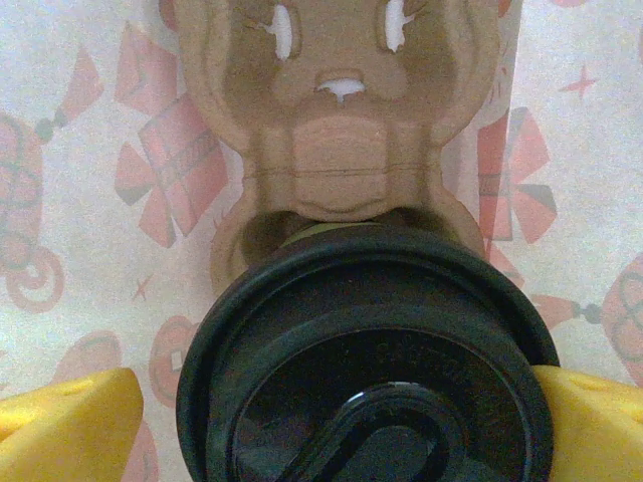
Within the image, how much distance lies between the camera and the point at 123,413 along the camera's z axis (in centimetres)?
8.7

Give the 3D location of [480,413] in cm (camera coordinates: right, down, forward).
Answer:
(3.1, 3.4, 7.7)

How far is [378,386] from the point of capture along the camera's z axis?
0.07 metres

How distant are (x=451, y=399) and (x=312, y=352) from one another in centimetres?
2.8

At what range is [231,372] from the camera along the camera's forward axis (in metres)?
0.08

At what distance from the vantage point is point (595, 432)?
6.9 centimetres

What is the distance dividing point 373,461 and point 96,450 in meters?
0.06

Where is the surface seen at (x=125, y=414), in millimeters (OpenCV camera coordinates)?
(-44, 39, 88)

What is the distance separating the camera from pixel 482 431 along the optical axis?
0.08 meters

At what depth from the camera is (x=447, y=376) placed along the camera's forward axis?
0.245 feet

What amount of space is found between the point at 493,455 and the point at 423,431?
1.6 centimetres

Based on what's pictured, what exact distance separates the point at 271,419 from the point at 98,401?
1.39 inches

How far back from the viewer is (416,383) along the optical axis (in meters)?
0.07

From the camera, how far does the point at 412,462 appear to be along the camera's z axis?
0.08 m

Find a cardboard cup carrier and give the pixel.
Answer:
(342, 151)
